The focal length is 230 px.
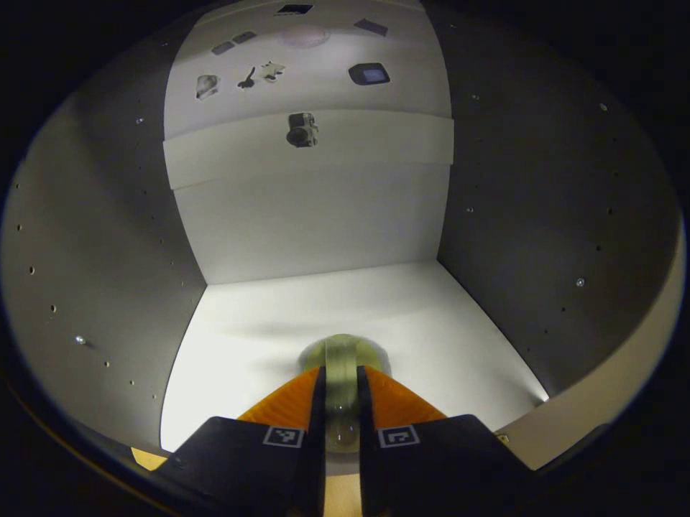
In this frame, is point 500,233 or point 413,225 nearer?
point 500,233

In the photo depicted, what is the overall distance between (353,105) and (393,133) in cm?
6.3

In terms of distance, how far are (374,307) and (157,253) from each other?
0.26m

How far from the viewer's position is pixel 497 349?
0.18m

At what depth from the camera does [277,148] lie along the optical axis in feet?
0.74

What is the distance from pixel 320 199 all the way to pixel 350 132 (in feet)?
0.33

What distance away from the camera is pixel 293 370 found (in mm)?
187

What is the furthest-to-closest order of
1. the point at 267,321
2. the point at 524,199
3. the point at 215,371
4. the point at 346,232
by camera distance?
the point at 346,232 → the point at 267,321 → the point at 215,371 → the point at 524,199

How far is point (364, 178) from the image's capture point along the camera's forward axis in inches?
10.42

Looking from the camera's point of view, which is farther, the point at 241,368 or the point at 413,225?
the point at 413,225

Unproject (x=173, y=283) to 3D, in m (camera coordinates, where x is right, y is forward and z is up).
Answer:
(-0.204, 0.218, -0.033)

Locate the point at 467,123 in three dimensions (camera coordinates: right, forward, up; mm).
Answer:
(147, 199, 184)

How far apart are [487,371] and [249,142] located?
371 millimetres

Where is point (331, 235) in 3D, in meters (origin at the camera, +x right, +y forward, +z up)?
(-0.017, 0.301, 0.034)

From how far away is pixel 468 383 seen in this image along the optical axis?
0.513ft

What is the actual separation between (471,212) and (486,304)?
125 mm

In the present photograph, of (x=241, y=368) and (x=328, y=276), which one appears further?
(x=328, y=276)

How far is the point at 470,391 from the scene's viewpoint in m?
0.15

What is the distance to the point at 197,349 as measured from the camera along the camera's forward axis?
0.20m

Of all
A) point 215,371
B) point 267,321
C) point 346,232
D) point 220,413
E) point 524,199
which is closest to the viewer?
point 220,413

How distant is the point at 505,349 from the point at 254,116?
1.318 ft

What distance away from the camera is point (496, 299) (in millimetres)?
211

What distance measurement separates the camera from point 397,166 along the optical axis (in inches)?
10.30
